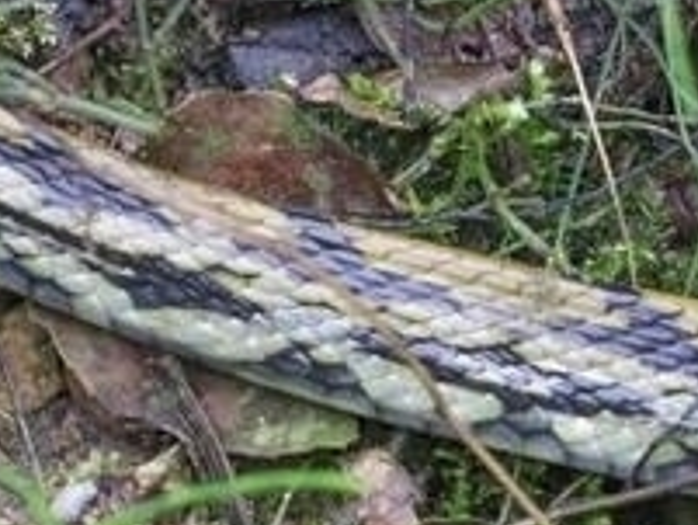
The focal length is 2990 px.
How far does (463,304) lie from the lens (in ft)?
9.41

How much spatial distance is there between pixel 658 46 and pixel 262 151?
0.42 metres

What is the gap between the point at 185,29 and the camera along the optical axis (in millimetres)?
3147

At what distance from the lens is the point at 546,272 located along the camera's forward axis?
2.93 m

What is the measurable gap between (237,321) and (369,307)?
0.43 feet

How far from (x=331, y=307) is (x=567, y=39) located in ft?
1.21

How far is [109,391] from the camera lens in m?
2.93

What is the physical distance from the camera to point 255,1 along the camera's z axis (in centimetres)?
315

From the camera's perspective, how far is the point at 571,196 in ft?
9.81

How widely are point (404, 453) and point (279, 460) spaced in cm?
12

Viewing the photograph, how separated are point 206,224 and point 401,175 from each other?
0.27m

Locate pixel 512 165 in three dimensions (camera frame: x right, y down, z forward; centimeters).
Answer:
(17, -10, 308)

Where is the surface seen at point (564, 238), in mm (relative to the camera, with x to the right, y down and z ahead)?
(217, -24, 3017)

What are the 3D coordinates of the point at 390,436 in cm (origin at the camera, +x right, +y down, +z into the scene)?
(4, 17, 292)

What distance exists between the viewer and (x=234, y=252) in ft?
9.45

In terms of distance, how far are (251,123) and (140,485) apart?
392 mm

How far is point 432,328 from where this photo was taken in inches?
112

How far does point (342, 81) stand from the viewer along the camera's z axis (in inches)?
123
